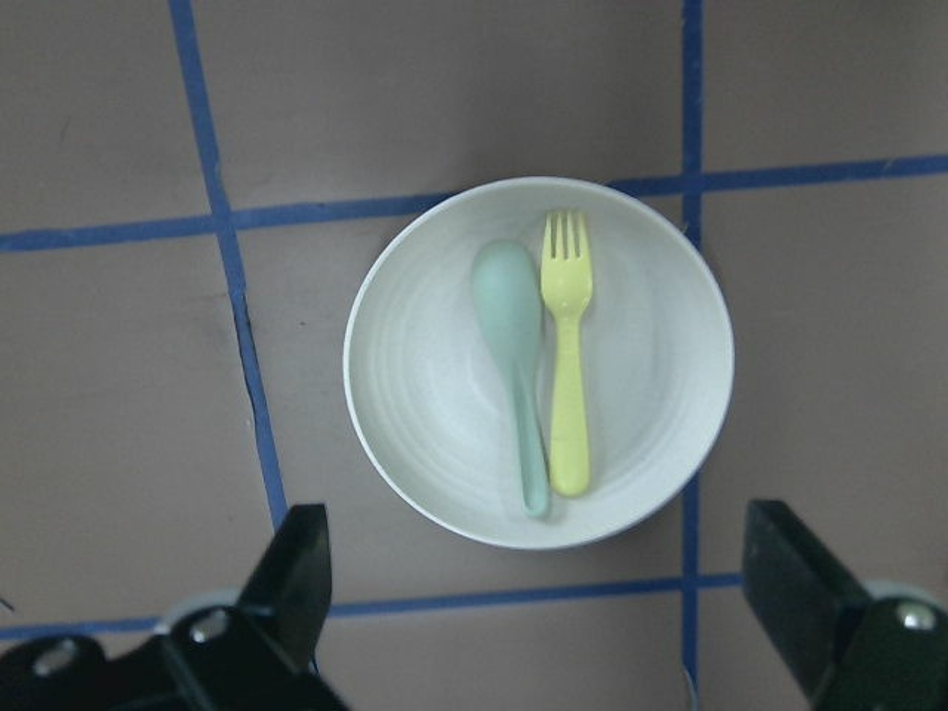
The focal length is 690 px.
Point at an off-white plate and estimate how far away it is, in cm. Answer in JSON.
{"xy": [430, 411], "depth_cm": 38.0}
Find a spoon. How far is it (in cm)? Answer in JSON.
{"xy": [505, 285], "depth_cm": 34.9}
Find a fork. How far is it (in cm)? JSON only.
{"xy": [565, 265], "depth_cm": 34.7}
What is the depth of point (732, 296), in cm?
37.1
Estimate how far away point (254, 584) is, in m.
0.111
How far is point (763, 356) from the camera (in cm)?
38.2
